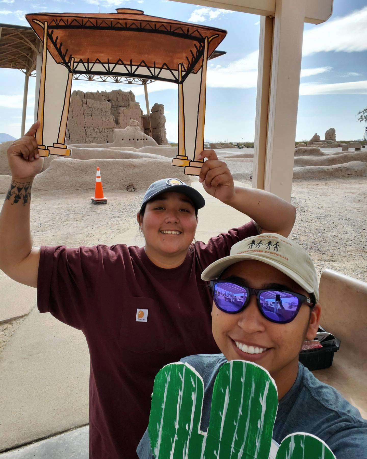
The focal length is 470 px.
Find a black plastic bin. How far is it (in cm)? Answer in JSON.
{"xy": [320, 353], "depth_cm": 136.3}
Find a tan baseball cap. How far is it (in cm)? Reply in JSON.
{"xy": [271, 256], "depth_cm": 76.6}
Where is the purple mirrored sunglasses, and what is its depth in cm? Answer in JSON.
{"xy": [265, 300], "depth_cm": 74.7}
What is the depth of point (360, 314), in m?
1.365
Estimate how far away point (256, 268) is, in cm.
78.6
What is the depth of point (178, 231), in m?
1.054
